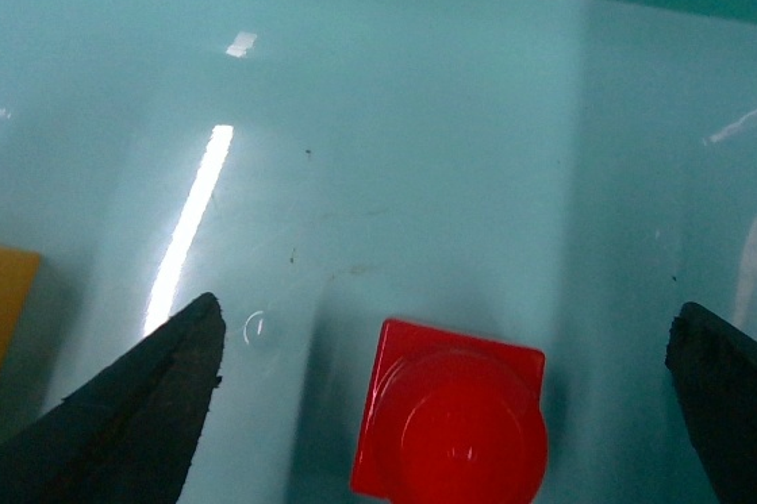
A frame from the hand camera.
### Do you know how far the fingertips are from the red block, in meters? Just the number.
0.026

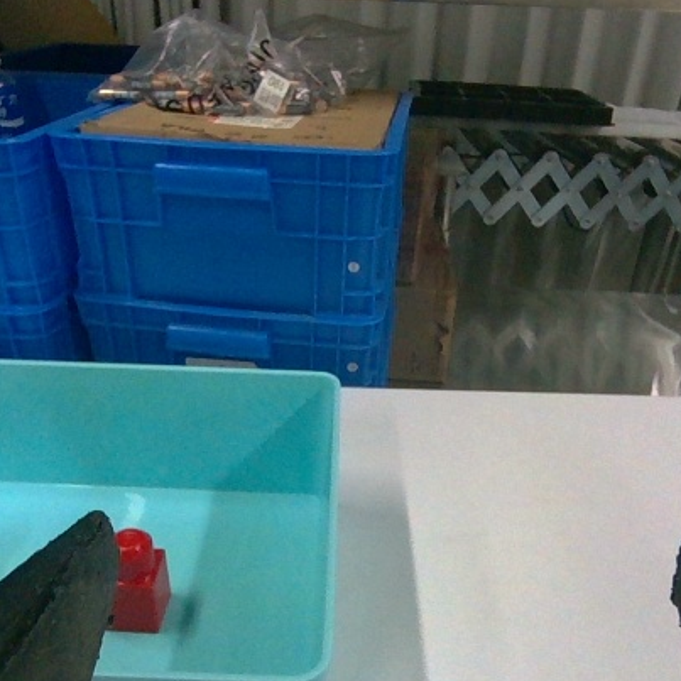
### Do you know how far the fingertips are from the blue box at <289, 678>, in meters? Just the number.
0.170

